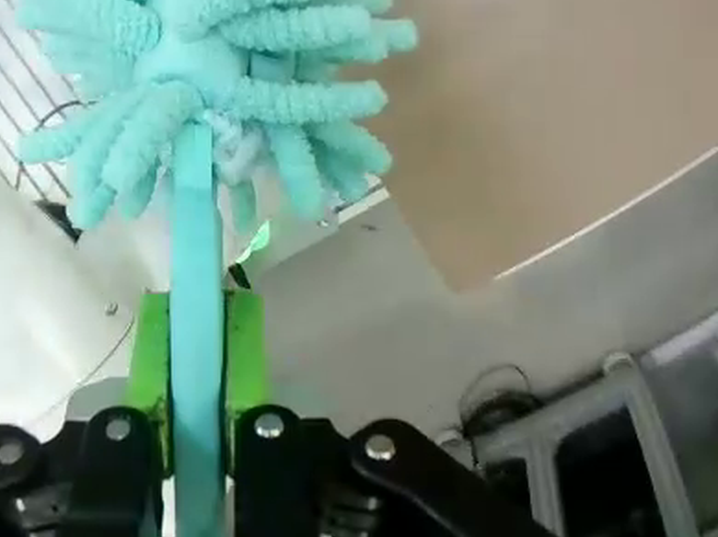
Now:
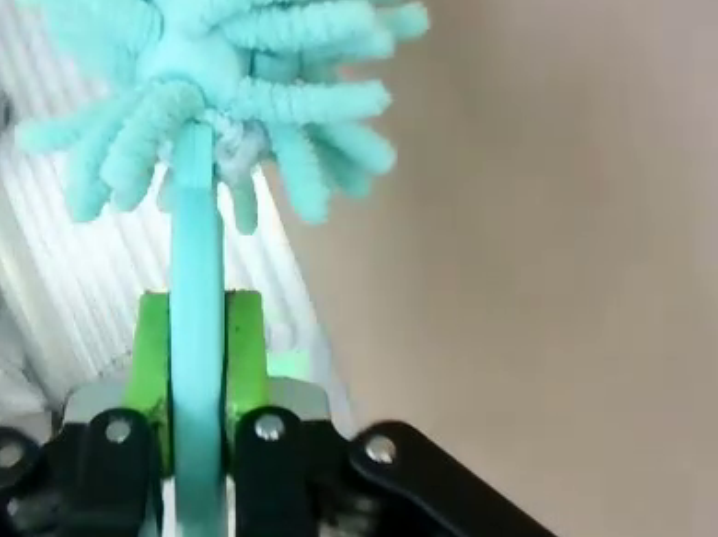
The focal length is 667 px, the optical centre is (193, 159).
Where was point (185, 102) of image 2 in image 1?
moved
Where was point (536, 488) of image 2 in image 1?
[469, 36]
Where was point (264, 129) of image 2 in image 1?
moved
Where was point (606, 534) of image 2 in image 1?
[562, 70]
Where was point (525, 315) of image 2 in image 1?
out of view
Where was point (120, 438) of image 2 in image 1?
on the gripper
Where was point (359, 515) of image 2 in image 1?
on the gripper
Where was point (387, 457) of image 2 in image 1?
on the gripper
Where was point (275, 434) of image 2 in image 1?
on the gripper
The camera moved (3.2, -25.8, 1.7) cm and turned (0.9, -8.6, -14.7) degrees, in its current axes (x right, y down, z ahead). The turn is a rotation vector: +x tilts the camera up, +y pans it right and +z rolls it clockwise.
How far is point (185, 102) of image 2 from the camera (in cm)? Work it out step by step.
Same point in image 1: it moved, so can't triangulate
Estimated depth ≈ 12.1 cm
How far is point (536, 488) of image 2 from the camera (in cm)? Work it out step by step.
Same point in image 1: (469, 36)
Lens distortion: too large to triangulate
Estimated depth ≈ 39.7 cm
